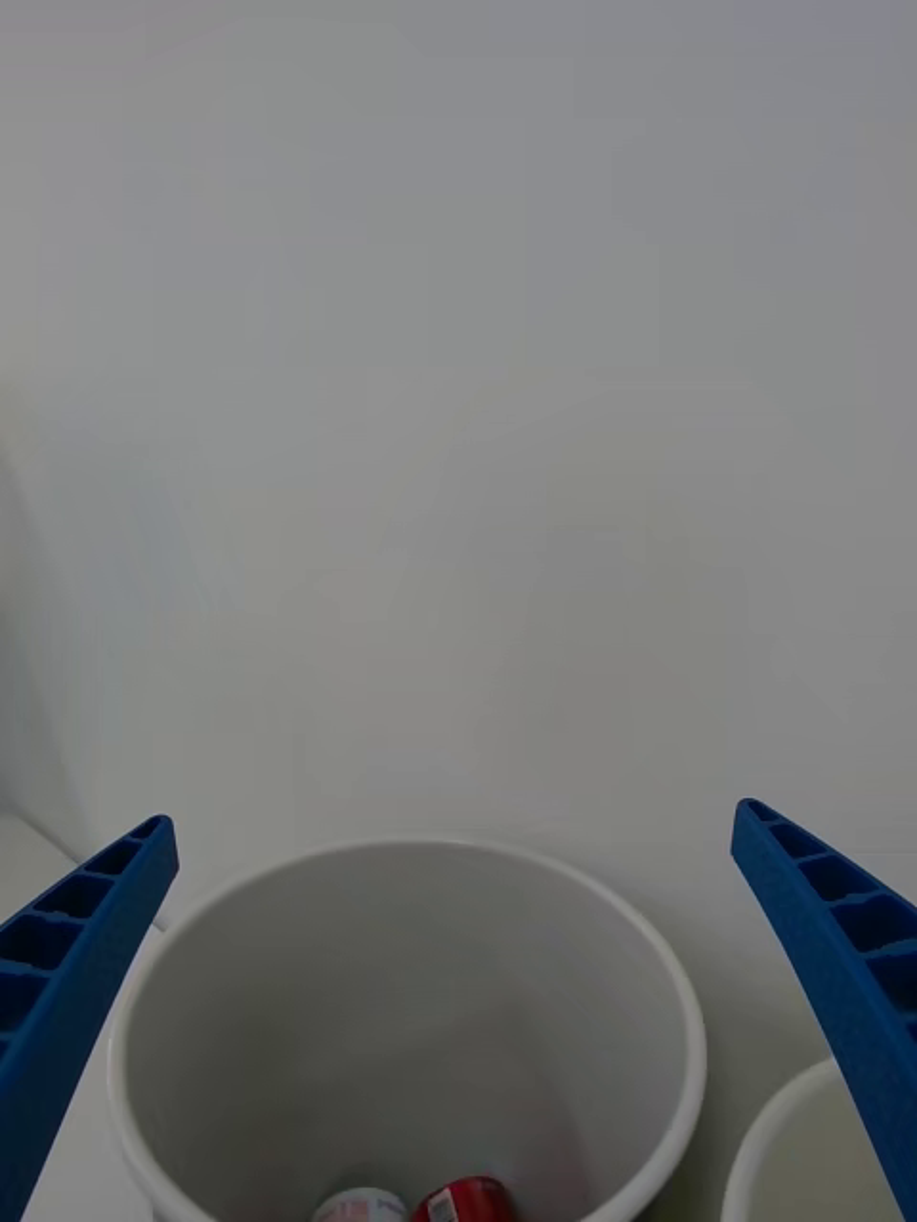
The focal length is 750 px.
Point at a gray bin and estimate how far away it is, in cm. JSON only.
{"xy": [230, 993], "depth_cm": 31.0}
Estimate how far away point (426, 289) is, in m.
0.346
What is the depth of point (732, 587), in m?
0.288
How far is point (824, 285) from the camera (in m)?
0.249
